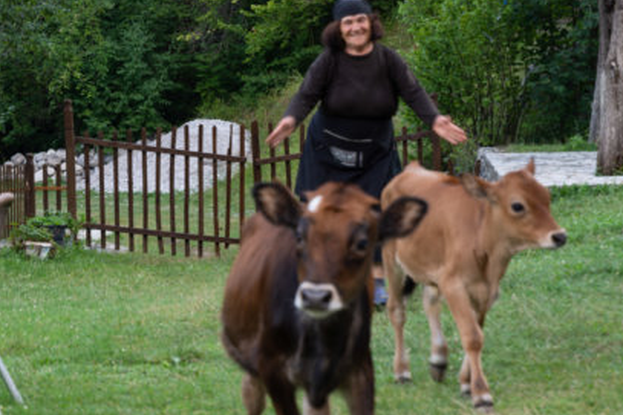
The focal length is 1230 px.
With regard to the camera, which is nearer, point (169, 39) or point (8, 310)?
point (8, 310)

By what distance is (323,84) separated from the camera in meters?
6.72

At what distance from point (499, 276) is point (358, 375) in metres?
2.44

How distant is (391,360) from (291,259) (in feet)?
10.7

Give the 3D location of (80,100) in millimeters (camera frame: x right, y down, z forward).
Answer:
(-6321, -2931, 33808)

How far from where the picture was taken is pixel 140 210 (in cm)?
2294

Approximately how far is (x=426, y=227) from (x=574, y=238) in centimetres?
484

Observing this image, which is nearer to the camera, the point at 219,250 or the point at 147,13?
the point at 219,250

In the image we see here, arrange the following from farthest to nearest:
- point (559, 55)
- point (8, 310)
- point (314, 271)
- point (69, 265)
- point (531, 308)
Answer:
point (559, 55), point (69, 265), point (8, 310), point (531, 308), point (314, 271)

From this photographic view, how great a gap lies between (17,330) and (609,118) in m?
8.14

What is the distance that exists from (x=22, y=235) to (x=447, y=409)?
354 inches

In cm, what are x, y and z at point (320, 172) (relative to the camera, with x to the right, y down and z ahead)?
(5, -20, 707)

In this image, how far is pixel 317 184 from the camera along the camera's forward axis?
23.3 feet

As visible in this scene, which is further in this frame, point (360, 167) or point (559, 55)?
point (559, 55)

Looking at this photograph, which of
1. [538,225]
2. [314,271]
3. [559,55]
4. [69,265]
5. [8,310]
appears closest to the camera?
[314,271]

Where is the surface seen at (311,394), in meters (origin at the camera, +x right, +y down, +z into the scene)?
(0.00, 0.61, 4.02)

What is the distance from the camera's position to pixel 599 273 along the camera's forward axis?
9.54m

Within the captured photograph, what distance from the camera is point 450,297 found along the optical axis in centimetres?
626

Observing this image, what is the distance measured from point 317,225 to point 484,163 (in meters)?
13.8

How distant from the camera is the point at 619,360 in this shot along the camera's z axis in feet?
22.6

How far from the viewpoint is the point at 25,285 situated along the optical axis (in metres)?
11.8

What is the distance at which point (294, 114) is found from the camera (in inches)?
238

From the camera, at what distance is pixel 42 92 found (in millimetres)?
33568
